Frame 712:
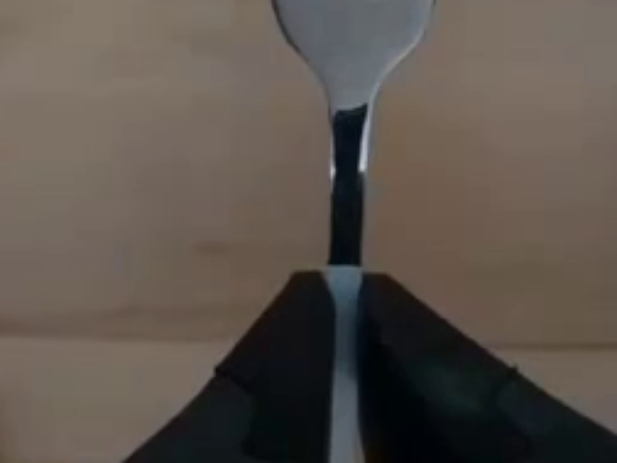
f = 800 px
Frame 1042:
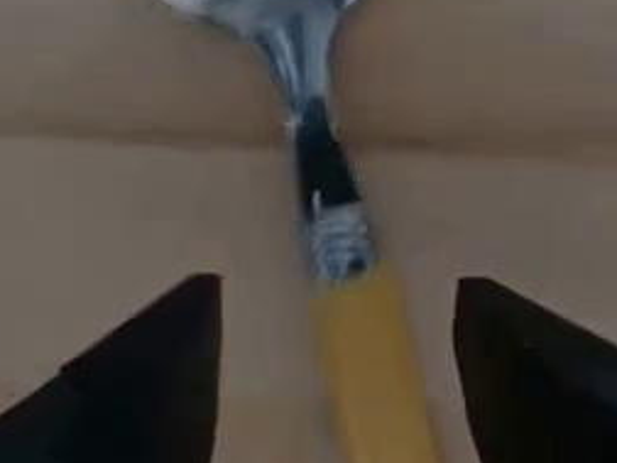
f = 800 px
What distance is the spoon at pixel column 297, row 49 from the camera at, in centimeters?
11.5
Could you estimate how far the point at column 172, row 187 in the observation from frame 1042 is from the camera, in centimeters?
13.4
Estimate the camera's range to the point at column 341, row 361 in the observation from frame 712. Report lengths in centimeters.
9.7
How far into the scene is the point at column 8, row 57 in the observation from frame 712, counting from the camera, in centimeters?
14.2
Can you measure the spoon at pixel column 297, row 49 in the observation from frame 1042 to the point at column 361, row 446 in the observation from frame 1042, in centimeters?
6.8
